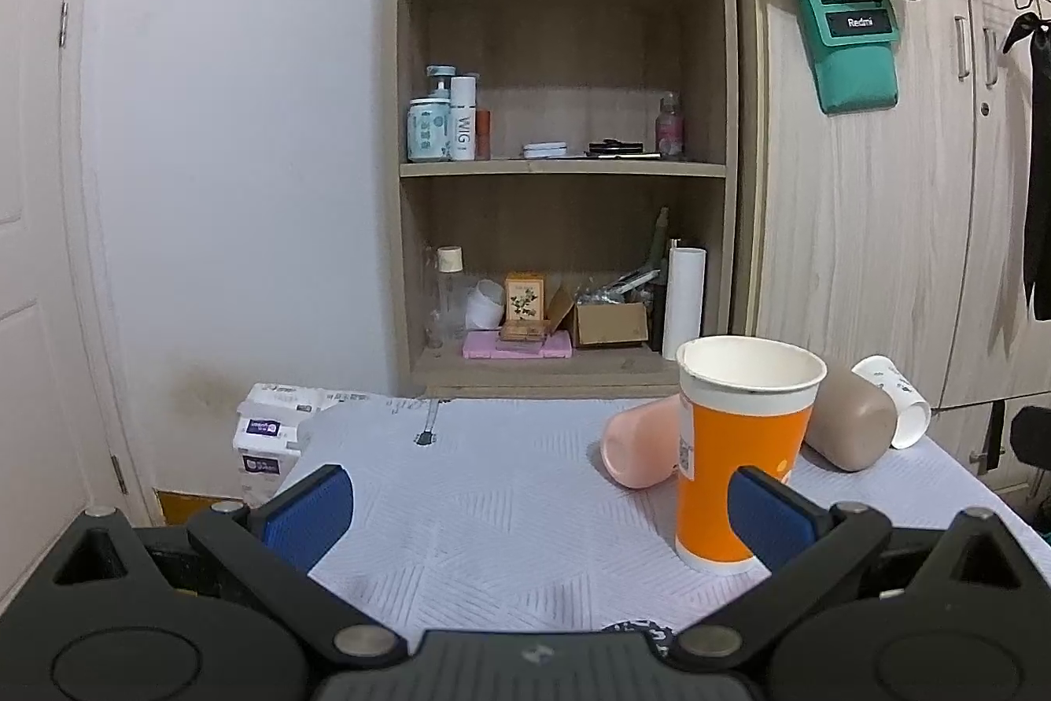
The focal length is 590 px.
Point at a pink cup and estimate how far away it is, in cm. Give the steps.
Location: (637, 451)
Edge pixels: (634, 406), (658, 484)
Size in pixels = √((658 - 634)² + (484 - 406)²) = 82 px
Real size ≈ 6.1 cm
Depth = focal length · real size / size in pixels = 590 · 6.1 / 82 = 43.9 cm
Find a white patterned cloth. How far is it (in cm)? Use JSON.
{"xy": [488, 494], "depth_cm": 42.7}
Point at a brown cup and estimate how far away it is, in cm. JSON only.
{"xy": [850, 419], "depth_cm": 42.2}
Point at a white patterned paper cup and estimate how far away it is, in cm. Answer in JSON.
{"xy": [897, 400], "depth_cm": 46.4}
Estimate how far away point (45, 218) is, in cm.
92.0
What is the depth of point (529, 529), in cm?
38.6
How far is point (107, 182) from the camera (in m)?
1.084
